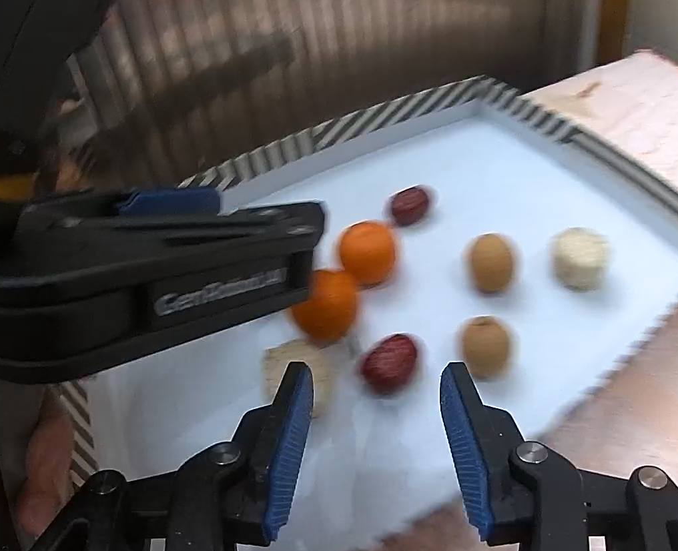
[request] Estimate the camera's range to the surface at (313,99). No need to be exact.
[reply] 39 cm
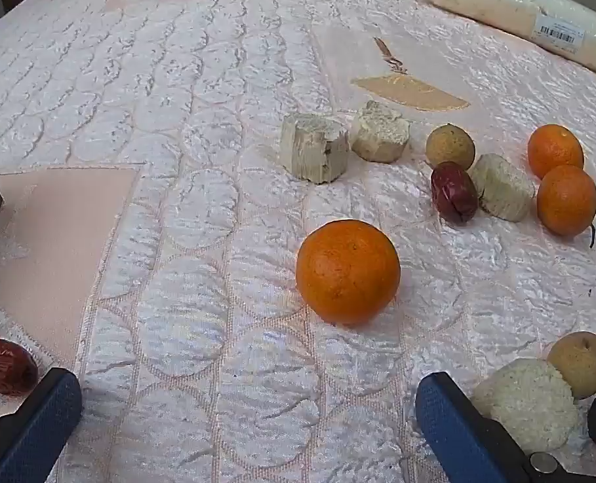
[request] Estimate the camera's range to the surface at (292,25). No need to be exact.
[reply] 28 cm
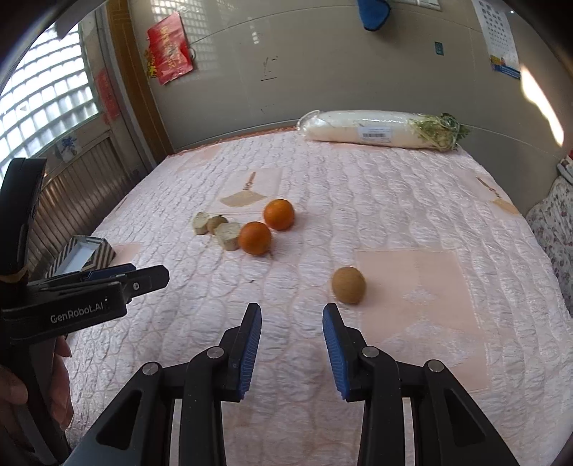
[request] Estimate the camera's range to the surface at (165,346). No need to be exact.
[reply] 16 cm
